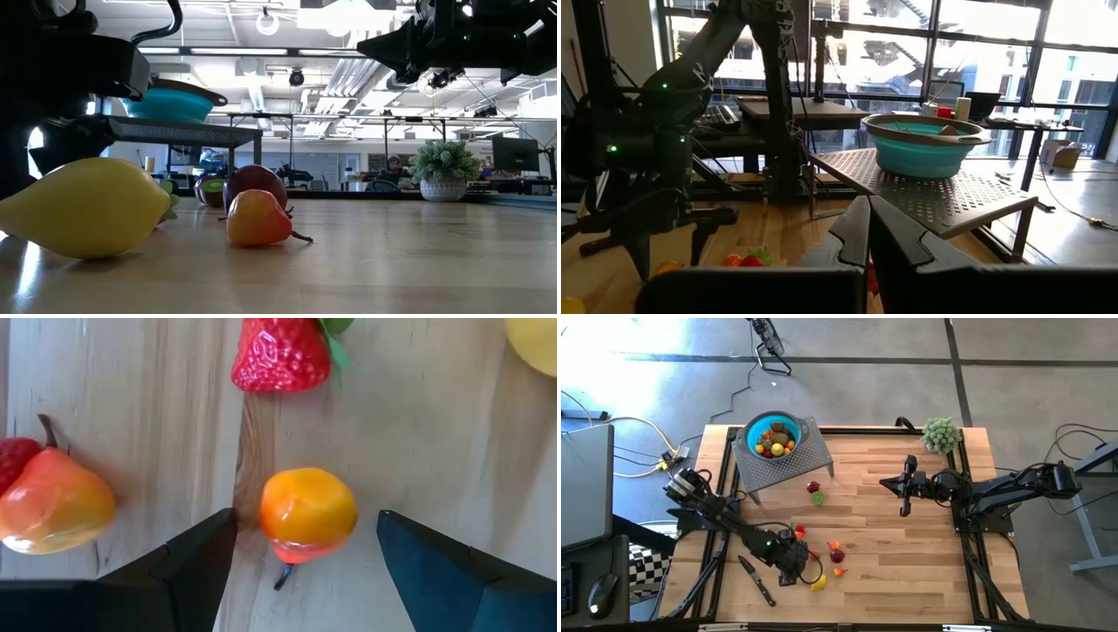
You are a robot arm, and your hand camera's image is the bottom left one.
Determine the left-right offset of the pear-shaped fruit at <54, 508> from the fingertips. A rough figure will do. 7 cm left
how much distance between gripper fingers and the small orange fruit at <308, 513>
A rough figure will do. Approximately 3 cm
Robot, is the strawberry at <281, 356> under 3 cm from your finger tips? No
